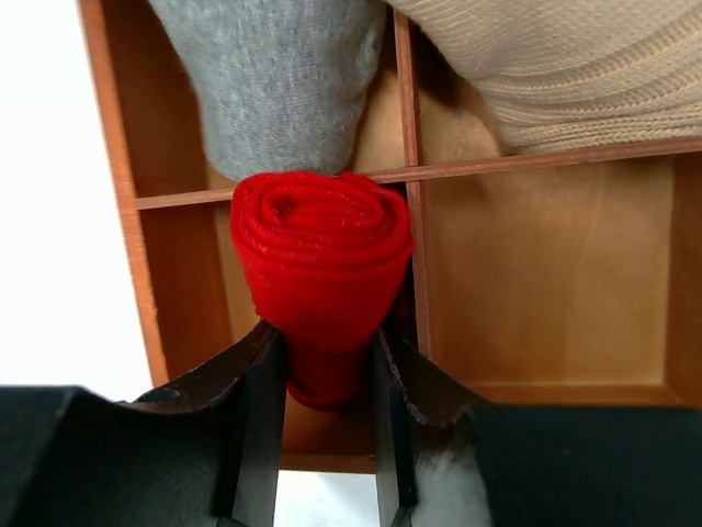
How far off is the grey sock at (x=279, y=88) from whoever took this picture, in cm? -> Estimated at 10.9 cm.
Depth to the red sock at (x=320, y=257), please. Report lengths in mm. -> 100 mm.
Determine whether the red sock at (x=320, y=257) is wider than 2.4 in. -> nope
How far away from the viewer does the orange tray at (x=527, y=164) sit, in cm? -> Looks like 10.6 cm.
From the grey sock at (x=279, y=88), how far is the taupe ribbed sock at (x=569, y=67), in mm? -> roughly 68 mm
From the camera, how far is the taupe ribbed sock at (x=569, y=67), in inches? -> It's about 3.7 in away.
